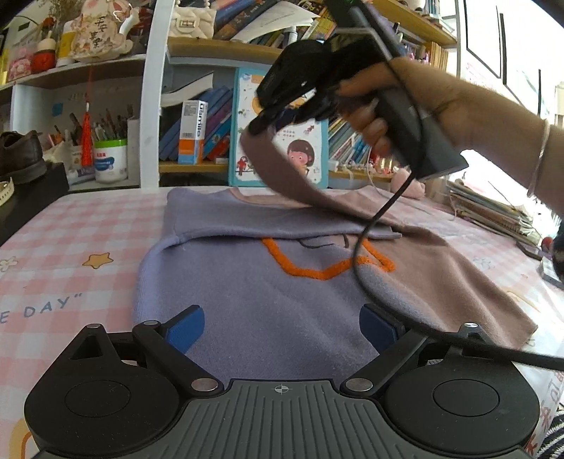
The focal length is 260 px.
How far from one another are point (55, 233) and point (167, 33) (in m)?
0.427

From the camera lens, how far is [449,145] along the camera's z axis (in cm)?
14.8

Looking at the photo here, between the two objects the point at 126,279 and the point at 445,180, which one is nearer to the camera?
the point at 126,279

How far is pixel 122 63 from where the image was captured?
41.2 centimetres

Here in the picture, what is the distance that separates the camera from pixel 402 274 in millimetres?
256

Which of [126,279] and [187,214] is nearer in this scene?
[126,279]

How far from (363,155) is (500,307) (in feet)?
2.082

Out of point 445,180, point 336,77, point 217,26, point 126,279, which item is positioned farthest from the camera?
point 445,180

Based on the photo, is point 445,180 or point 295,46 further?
point 445,180

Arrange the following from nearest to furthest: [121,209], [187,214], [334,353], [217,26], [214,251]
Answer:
1. [334,353]
2. [214,251]
3. [187,214]
4. [121,209]
5. [217,26]

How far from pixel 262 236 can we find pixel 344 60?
195 mm

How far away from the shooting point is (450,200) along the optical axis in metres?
0.642

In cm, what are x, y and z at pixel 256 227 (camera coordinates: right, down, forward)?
(-2.9, -1.8, 29.4)

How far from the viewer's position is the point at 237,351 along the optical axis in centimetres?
15.1

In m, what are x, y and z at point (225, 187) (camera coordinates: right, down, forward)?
(-0.118, -0.117, 0.532)

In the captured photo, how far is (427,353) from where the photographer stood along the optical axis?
0.250ft

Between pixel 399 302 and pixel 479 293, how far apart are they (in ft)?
0.459

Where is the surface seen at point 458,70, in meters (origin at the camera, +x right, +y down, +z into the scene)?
(0.620, -0.614, 0.623)

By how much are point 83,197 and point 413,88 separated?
1.793 ft

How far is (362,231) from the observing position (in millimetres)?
322

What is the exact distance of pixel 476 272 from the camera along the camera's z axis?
0.853 ft

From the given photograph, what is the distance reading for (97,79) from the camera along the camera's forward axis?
0.519 meters

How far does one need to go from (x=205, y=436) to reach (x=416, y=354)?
6.6cm
